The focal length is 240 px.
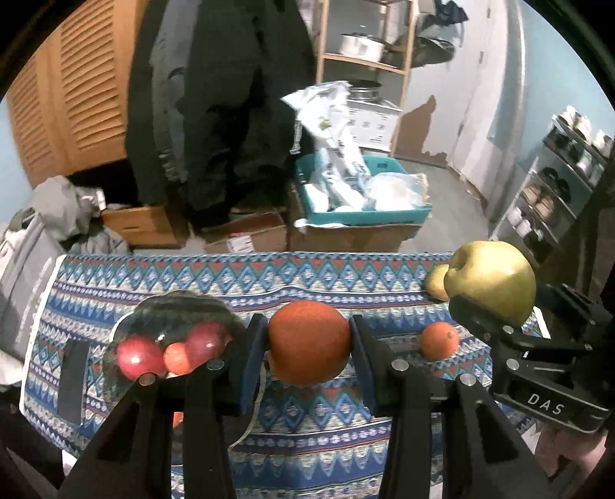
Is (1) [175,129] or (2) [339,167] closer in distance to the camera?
(1) [175,129]

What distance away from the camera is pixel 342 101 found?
0.528m

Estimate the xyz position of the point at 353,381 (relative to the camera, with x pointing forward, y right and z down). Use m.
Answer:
(0.282, 0.063, 0.165)

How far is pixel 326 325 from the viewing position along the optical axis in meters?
0.102

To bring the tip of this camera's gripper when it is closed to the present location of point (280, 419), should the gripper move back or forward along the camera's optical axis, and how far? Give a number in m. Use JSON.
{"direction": "forward", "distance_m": 0.101}

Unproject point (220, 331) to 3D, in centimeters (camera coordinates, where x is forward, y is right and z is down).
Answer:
(26.4, -10.4, 8.9)

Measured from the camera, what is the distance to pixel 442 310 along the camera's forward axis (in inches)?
14.71

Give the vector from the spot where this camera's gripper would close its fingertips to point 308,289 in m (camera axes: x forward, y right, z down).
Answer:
(0.224, 0.004, 0.012)

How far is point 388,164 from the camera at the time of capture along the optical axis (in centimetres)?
72.8

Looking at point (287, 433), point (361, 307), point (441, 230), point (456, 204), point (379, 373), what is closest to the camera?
point (379, 373)

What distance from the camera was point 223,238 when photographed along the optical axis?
0.760 meters

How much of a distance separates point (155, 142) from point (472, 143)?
6.464ft

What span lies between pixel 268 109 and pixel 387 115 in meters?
0.399

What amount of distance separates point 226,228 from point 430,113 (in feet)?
5.246

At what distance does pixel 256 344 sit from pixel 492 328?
0.386 ft

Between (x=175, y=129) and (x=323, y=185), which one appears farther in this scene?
(x=323, y=185)

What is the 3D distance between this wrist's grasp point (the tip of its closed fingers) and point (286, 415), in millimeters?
177

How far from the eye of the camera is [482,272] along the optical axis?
0.381 ft

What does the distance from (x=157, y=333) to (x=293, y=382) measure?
307mm

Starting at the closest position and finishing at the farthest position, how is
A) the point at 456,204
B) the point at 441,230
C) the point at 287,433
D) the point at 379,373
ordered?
the point at 379,373 → the point at 287,433 → the point at 441,230 → the point at 456,204

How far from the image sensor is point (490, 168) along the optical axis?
1247mm

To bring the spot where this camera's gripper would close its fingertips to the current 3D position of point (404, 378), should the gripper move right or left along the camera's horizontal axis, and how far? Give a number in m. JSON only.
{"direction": "right", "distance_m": 0.032}

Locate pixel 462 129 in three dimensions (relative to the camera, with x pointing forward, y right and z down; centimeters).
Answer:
(134.8, 124.0, -102.1)

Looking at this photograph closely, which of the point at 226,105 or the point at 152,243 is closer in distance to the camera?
the point at 226,105

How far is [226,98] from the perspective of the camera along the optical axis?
0.388 m

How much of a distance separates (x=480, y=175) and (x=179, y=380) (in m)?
2.009

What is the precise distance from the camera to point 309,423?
0.229 meters
